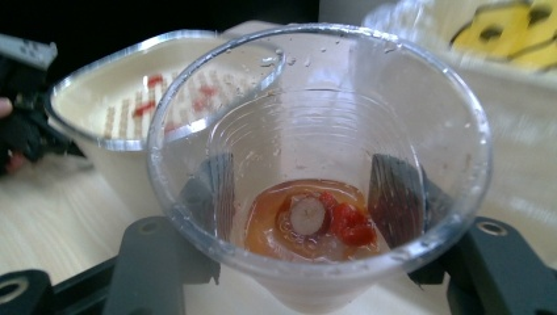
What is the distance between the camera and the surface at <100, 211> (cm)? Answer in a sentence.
Looking through the camera, the surface at <100, 211> is about 28.2 cm away.
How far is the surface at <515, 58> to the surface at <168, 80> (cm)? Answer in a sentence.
The distance of the surface at <515, 58> from the surface at <168, 80> is about 29.9 cm.
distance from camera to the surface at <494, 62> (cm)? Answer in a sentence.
In camera coordinates, the surface at <494, 62> has a depth of 13.2 cm.
